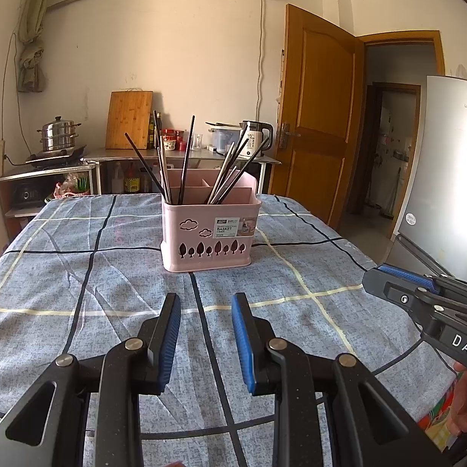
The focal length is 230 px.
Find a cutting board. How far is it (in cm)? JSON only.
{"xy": [129, 108], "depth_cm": 138.9}
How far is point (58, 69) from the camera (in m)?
1.113
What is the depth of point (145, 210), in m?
0.559
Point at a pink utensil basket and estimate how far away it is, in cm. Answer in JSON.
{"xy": [201, 236], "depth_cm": 34.7}
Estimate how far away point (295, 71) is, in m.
1.191
